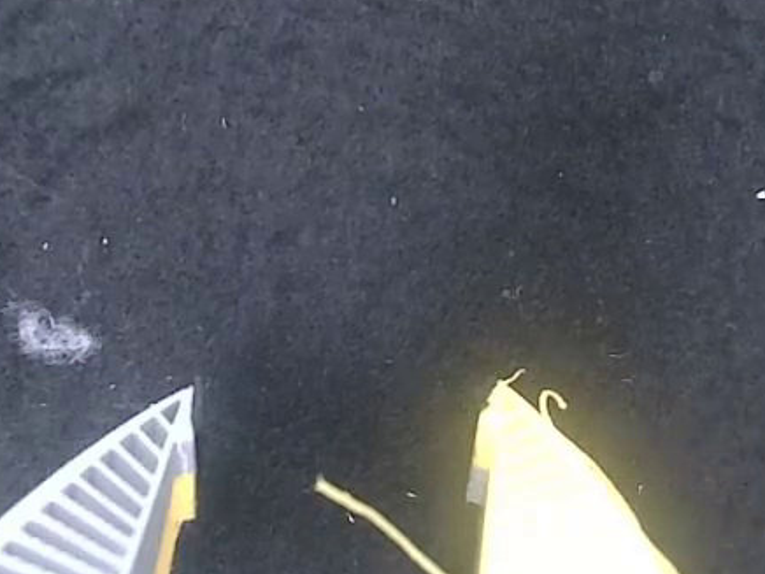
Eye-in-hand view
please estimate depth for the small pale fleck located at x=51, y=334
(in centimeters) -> Approximately 14.2 cm.
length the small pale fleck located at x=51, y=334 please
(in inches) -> Maybe 0.6 in.
